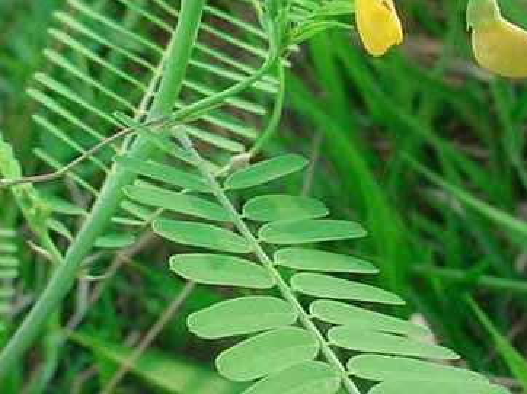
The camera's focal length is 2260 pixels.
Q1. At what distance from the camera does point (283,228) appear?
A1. Estimated at 31.7 centimeters.

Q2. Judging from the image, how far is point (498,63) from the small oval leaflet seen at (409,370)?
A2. ~4.6 centimeters

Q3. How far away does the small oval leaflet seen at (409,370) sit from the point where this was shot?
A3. 28.9 centimeters or so.

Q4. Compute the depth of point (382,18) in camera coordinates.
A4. Estimated at 28.9 centimeters.

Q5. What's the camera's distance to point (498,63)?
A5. 30.9 centimeters or so.

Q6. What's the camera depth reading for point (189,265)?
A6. Approximately 29.9 centimeters.

